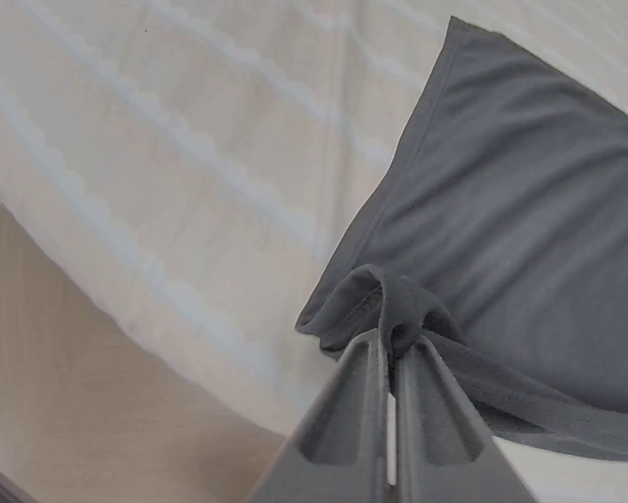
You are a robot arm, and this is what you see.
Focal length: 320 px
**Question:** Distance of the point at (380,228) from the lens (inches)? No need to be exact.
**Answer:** Around 8 inches

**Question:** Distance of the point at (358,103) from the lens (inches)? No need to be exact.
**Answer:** Around 9 inches

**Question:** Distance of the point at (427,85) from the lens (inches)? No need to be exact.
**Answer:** Around 9 inches

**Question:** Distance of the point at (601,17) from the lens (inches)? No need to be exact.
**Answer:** Around 10 inches

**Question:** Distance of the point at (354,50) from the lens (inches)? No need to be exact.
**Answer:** Around 9 inches

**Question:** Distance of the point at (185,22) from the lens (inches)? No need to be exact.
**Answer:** Around 9 inches

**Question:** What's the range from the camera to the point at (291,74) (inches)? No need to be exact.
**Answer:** Around 9 inches

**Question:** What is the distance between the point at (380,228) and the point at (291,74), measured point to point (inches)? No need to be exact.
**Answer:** Around 5 inches

